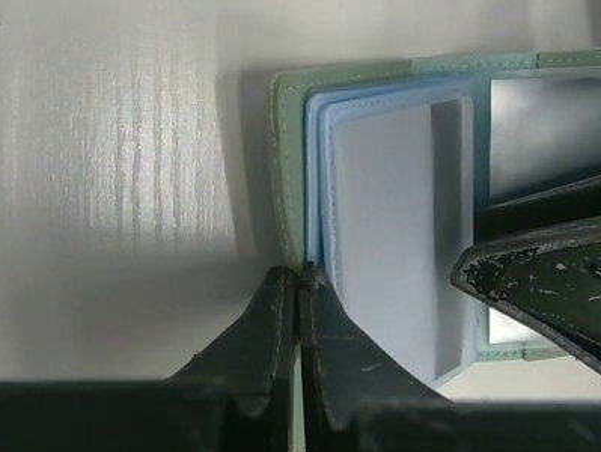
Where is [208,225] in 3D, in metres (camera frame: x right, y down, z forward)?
(-0.022, 0.000, 0.138)

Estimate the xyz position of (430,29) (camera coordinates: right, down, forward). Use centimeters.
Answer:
(3.8, -5.8, 17.3)

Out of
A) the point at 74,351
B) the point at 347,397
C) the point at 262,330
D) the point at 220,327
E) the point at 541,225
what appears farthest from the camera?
the point at 541,225

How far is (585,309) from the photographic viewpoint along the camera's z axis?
0.155 metres

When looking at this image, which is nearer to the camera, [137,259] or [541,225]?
[137,259]

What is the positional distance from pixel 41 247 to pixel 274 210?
0.054 m

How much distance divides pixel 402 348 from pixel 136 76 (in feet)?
0.345

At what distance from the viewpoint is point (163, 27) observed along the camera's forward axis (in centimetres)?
12.3

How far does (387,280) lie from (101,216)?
0.080 m

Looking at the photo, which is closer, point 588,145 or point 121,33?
point 121,33

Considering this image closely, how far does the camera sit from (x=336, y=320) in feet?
0.346

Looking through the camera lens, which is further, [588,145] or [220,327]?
[588,145]

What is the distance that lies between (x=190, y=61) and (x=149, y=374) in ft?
0.232

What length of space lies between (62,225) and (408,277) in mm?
95

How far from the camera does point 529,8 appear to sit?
20.2 cm

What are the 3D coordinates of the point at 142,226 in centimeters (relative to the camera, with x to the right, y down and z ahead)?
(-3.4, 0.0, 12.7)

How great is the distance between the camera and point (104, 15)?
0.115m

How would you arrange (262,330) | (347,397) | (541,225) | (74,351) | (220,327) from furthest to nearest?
(541,225)
(220,327)
(74,351)
(262,330)
(347,397)

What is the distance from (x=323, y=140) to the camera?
0.462 feet

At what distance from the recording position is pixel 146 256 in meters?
0.129

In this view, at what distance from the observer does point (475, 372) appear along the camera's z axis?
21.5cm

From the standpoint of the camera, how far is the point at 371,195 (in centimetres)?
15.4

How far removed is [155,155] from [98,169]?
0.042ft
